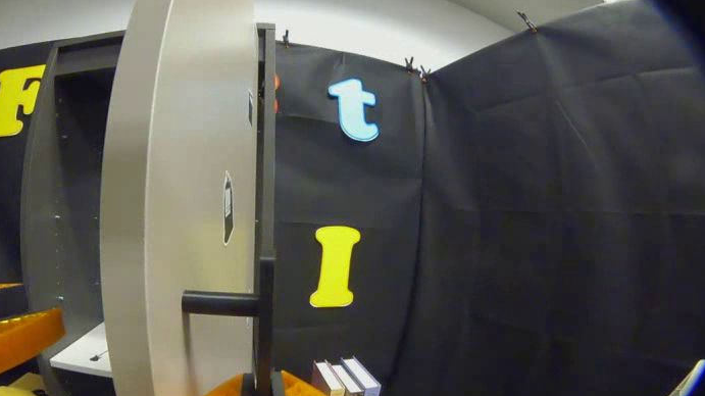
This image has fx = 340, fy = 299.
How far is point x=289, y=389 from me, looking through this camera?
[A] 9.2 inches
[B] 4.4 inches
B
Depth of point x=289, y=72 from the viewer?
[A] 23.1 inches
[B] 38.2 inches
B
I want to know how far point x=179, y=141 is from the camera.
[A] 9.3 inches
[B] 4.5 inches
B
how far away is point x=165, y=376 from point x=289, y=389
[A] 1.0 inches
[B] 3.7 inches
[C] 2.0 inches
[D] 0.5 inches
C
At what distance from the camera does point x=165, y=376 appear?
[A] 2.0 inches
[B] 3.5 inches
B
